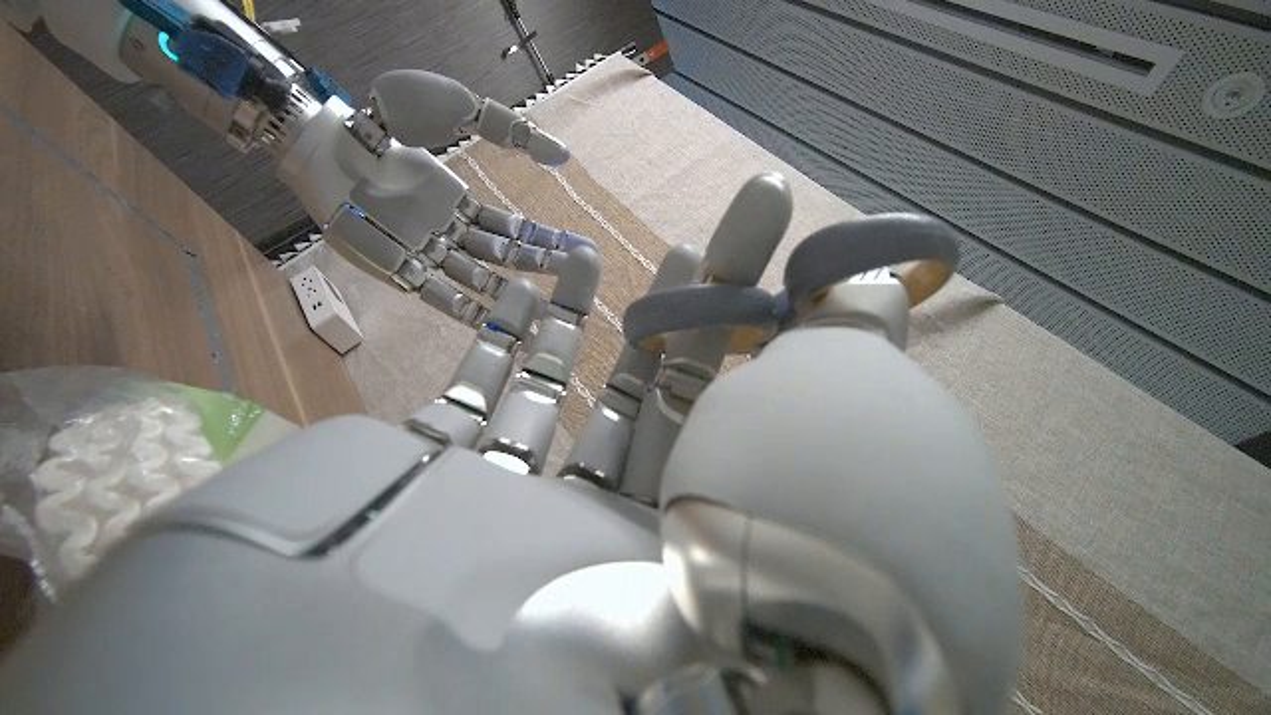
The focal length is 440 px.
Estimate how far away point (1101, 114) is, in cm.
97.9
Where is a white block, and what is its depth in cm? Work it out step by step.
Position in the image: (320, 298)
Endpoints: (302, 273), (349, 351)
Span in pixels = √((349 - 302)² + (351 - 273)²) = 91 px
Real span ≈ 15.6 cm
Distance = focal length · real span / span in pixels = 440 · 15.6 / 91 = 75.4 cm
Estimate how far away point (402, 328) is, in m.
0.773
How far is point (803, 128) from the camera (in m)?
1.625
